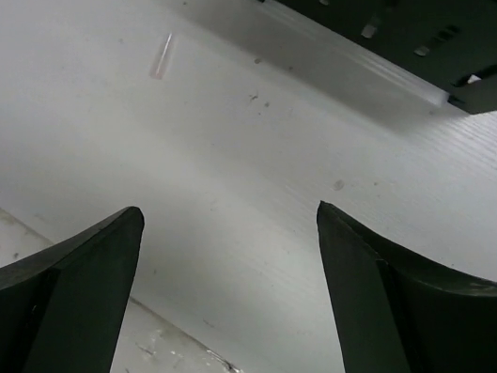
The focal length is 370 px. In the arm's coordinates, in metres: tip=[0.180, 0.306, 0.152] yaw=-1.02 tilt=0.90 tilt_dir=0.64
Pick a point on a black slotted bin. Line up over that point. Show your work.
Black slotted bin: pixel (443, 7)
Going straight down, the gripper lands at: (255, 194)
Gap right in the image ≈ 0.091 m
Gap up in the image ≈ 0.085 m
Image right, in the arm's axes = (cos(yaw), sin(yaw)) = (cos(-1.02), sin(-1.02)) = (0.523, -0.852)
Image up, in the arm's axes = (-sin(yaw), cos(yaw)) = (0.852, 0.523)
Move = gap right × image right + gap up × image up = 0.091 × (0.523, -0.852) + 0.085 × (0.852, 0.523) = (0.120, -0.033) m
Goal = tip + move = (0.180, 0.306) + (0.120, -0.033) = (0.300, 0.273) m
Distance to move = √(0.120² + (-0.033)²) = 0.124 m
Lined up before moving (within 0.02 m)? 0.124 ≥ 0.02, so no
